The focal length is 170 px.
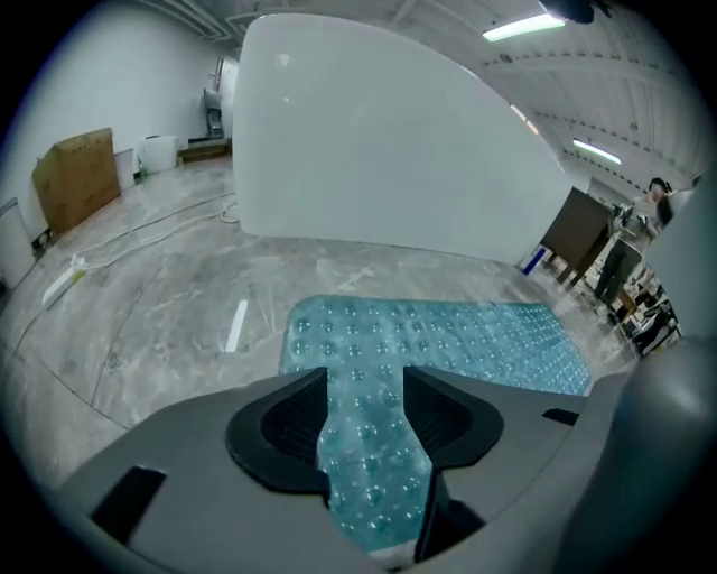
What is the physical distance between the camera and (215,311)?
25.0 centimetres

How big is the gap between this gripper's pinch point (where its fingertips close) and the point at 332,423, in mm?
151

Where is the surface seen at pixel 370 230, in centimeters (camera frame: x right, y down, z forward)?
(2.0, -17.4, 50.5)

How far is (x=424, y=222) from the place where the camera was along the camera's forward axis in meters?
0.518

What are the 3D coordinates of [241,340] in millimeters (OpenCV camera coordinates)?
(-197, 86, 232)

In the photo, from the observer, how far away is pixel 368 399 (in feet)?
0.704

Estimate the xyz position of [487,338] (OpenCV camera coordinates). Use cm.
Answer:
(30.0, 12.3, 34.8)

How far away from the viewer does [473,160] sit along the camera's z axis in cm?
38.0

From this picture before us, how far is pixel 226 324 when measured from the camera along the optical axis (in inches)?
9.50

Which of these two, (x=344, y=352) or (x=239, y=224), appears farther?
(x=239, y=224)

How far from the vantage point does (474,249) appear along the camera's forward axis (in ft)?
2.135

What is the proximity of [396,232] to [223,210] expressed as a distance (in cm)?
65.2

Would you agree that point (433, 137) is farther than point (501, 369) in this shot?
Yes

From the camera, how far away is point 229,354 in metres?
0.210

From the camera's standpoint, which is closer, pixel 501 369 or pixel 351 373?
pixel 351 373

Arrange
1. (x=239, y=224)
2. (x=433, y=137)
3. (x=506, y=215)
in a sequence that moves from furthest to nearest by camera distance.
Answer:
1. (x=506, y=215)
2. (x=239, y=224)
3. (x=433, y=137)

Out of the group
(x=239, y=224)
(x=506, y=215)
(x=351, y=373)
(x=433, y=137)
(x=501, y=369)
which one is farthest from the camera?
(x=506, y=215)

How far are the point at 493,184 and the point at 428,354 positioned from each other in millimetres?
592

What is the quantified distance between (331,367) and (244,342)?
0.144m

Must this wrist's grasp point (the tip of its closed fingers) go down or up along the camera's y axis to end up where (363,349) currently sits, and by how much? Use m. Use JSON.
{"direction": "down", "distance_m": 0.050}

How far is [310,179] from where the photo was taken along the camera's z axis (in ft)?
1.209

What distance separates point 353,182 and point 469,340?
0.471 metres

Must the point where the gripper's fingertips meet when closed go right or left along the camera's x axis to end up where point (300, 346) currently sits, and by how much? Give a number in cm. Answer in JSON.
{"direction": "left", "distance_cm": 10.7}

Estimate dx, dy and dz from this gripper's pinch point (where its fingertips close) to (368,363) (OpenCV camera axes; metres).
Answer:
(-0.001, 0.068, 0.144)

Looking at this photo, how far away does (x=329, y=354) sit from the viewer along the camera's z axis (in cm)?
25.2

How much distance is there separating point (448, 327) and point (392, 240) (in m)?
0.331

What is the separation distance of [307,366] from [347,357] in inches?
2.50
